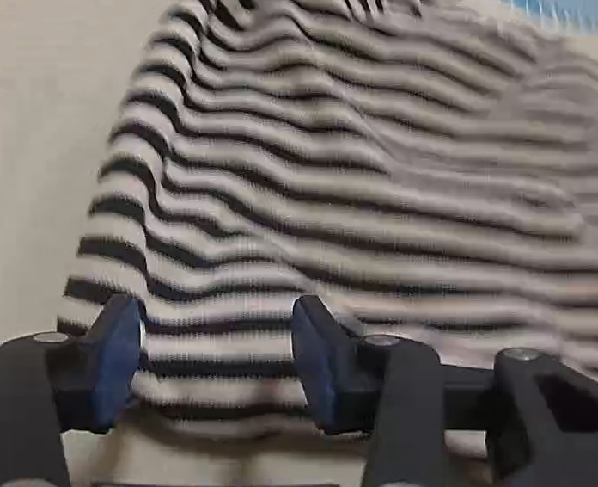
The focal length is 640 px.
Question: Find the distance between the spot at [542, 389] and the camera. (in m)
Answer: about 0.093 m

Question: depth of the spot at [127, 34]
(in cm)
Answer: about 32.7 cm

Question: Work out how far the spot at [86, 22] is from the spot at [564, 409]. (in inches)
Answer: about 12.5 in

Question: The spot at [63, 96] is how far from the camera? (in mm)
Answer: about 297 mm

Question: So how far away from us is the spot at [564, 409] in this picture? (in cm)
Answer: about 8.9 cm

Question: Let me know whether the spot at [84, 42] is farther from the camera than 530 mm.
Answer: no

